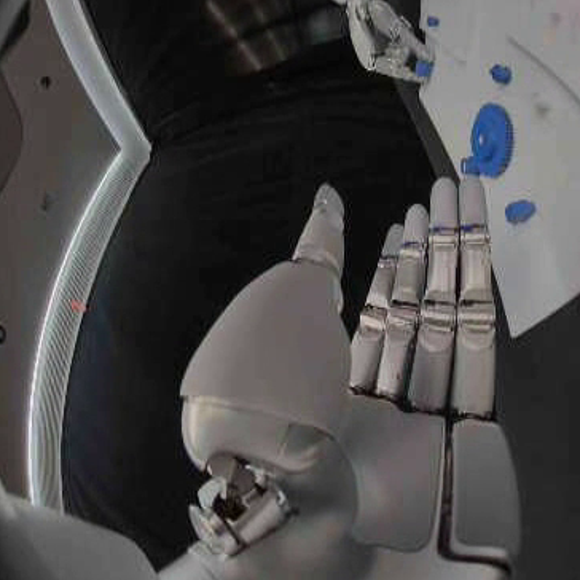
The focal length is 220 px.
The distance between the camera and point (271, 69) comes out to 117.2 cm.
Along the camera's viewing axis, point (196, 160) is 122.9 cm out.
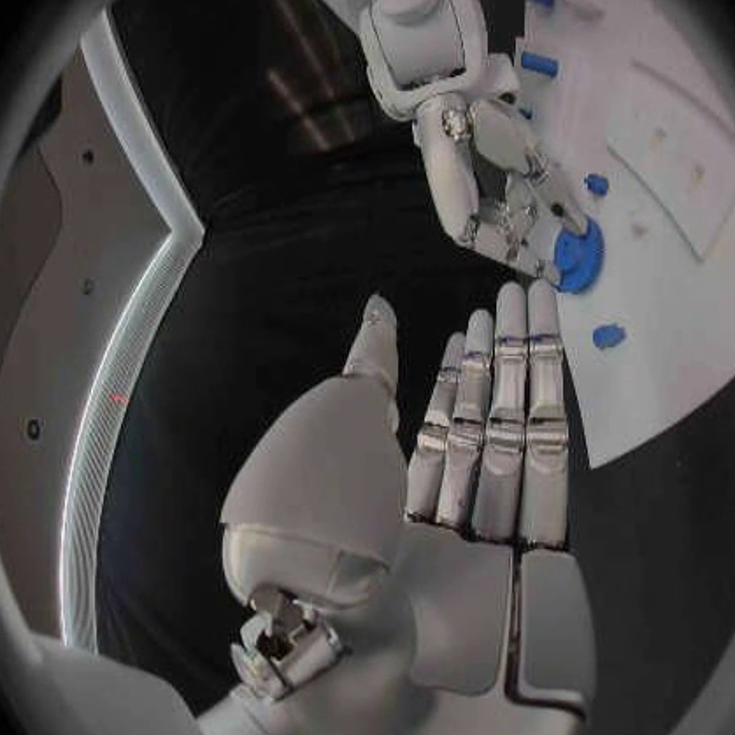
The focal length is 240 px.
The distance between the camera and point (372, 156) comes out to 131.4 cm.
Along the camera's viewing axis, point (199, 444) is 79.4 cm out.
